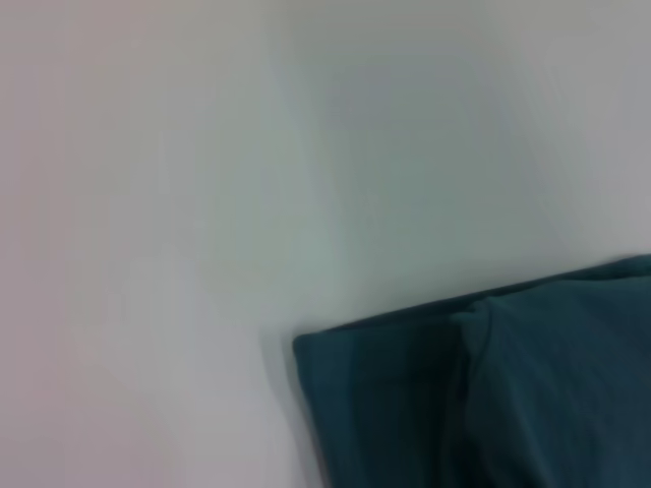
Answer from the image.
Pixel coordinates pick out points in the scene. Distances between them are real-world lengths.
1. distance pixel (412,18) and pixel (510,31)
5.8 cm.
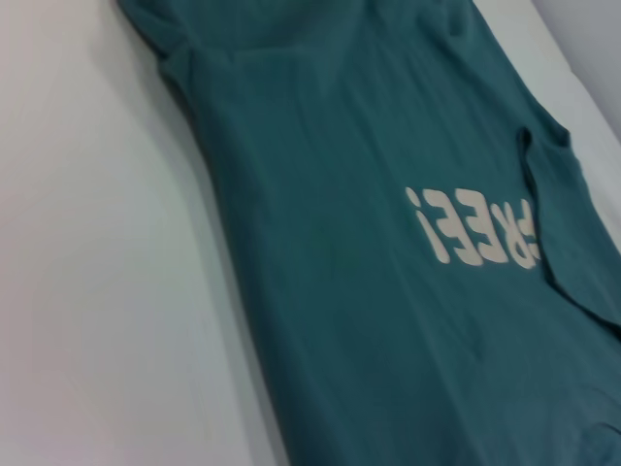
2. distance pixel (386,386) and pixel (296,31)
20.4 cm.
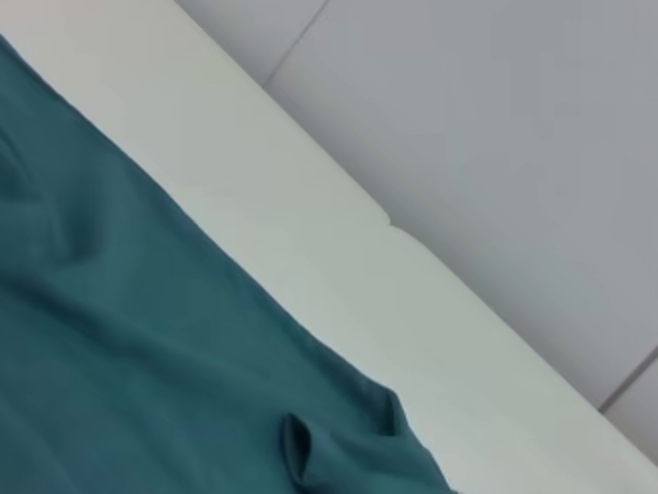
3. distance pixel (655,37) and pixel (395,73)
19.8 cm.
